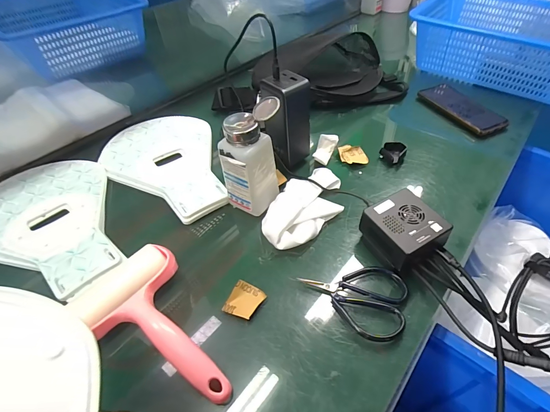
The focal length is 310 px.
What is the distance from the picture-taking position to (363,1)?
986mm

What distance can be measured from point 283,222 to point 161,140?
0.298 m

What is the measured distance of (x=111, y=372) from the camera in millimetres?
320

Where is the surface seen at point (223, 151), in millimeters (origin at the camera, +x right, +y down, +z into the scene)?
(-58, -64, 369)

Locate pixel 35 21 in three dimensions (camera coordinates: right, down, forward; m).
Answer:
(-0.532, -0.415, 0.754)

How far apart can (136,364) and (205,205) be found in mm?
199

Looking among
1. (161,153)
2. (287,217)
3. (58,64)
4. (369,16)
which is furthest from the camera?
(369,16)

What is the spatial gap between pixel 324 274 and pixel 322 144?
232mm

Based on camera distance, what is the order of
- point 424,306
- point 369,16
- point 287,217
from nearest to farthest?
1. point 424,306
2. point 287,217
3. point 369,16

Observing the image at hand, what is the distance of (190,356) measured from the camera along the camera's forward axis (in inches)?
11.06

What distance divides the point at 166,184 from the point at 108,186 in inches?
3.98

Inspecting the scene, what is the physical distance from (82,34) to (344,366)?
83.5 centimetres

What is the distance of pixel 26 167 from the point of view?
0.520 meters

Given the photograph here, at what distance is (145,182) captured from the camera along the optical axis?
47.2 cm

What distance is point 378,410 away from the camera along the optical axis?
265 millimetres

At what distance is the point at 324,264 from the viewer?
366mm

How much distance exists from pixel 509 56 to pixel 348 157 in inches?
15.88

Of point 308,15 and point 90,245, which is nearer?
point 90,245

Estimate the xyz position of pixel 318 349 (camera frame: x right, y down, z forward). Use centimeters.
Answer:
(4.4, 14.1, 30.0)

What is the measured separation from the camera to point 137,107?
644 mm

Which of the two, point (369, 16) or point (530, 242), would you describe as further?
point (369, 16)

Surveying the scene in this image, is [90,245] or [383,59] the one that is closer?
[90,245]

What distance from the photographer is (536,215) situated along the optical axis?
25.77 inches
